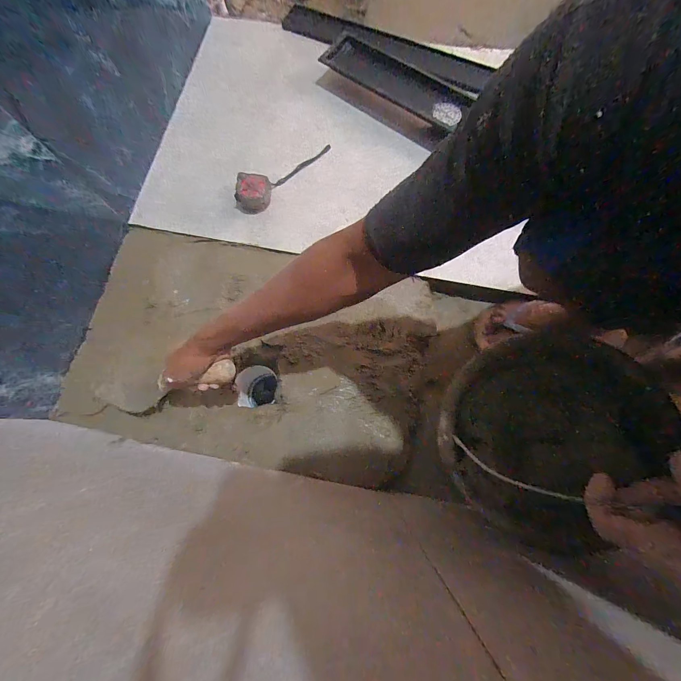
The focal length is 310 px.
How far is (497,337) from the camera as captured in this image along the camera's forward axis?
23.12 inches

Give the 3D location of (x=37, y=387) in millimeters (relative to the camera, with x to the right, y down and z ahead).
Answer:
(-507, 78, 522)

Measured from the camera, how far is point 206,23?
0.787m

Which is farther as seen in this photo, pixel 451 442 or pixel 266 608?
pixel 451 442

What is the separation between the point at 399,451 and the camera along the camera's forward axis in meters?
0.532

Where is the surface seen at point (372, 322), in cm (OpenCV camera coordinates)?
(6.0, -3.4, 58.7)

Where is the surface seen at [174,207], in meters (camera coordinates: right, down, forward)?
(-0.346, -0.278, 0.651)

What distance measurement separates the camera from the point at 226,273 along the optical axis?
0.620 metres

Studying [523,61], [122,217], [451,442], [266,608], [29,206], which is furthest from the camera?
[122,217]

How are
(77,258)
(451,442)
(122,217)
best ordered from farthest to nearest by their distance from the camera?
(122,217), (77,258), (451,442)

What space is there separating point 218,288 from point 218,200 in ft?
0.647

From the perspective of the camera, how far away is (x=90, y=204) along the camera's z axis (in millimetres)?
555

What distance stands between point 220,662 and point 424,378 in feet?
1.625

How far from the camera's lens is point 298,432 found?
53.9 centimetres

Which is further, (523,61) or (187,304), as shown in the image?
(187,304)

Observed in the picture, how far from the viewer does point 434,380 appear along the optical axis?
56.7 cm

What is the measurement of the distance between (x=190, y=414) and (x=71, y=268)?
32.8 cm

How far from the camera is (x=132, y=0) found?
571mm

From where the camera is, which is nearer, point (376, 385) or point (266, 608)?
point (266, 608)

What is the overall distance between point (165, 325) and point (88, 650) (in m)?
0.557

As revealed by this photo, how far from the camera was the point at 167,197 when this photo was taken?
2.154ft

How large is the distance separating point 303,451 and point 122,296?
1.519 ft

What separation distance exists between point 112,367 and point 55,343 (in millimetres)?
98
